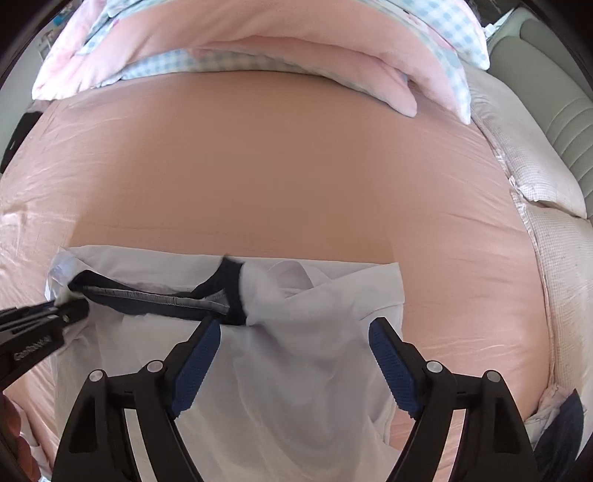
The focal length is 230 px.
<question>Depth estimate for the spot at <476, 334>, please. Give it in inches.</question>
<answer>That's 7.1 inches.</answer>
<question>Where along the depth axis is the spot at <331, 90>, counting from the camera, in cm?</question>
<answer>Close to 30.6 centimetres.</answer>
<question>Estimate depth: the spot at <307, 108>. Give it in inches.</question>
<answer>The spot at <307, 108> sits about 11.0 inches away.</answer>
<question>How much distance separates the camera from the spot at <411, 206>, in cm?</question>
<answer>I'd estimate 22.8 centimetres.</answer>
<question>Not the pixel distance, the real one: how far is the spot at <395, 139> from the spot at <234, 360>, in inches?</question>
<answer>roughly 12.8 inches</answer>
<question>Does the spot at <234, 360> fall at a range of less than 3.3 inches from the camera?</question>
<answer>No</answer>
